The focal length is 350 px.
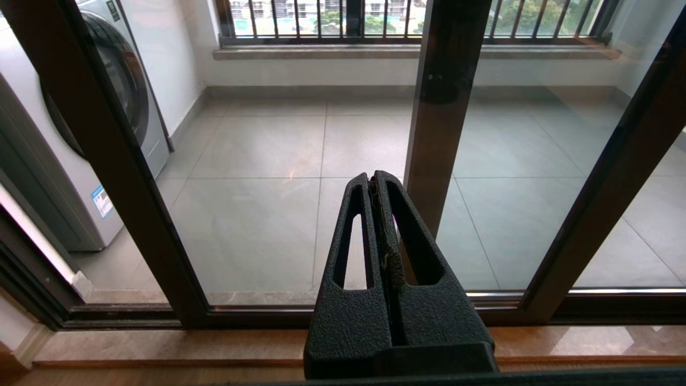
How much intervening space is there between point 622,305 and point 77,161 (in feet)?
5.127

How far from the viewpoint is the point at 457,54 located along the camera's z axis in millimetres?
486

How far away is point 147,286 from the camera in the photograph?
1.087m

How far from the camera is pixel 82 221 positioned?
1.057 meters

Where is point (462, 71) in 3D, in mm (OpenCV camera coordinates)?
(172, -187, 502)

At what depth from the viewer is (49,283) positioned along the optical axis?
2.983 ft

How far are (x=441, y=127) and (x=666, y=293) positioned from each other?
0.846 meters

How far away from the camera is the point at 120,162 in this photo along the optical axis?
59.8 cm

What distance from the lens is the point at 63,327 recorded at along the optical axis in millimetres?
961

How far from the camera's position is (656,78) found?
483mm

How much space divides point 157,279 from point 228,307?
0.213 metres

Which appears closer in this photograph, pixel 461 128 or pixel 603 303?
pixel 461 128

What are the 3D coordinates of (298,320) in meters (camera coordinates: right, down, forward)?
(-0.129, 0.337, 0.946)

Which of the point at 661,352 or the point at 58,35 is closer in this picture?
the point at 58,35

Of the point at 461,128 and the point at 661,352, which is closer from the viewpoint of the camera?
the point at 461,128

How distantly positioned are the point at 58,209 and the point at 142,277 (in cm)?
31.9

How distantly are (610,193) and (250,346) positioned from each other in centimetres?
89.6

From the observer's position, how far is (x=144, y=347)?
0.930 metres

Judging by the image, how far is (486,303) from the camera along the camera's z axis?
87.8 cm

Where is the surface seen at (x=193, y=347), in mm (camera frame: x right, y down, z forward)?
(-416, 406, 930)

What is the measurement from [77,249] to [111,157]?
787mm
